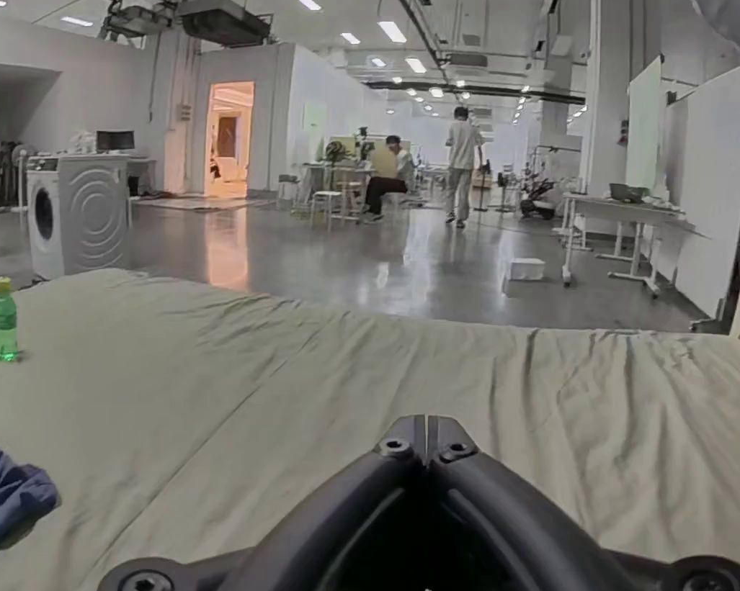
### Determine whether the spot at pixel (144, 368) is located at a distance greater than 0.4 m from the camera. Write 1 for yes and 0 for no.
1

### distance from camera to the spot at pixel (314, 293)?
2.86 m

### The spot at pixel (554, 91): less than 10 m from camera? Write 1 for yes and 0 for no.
1

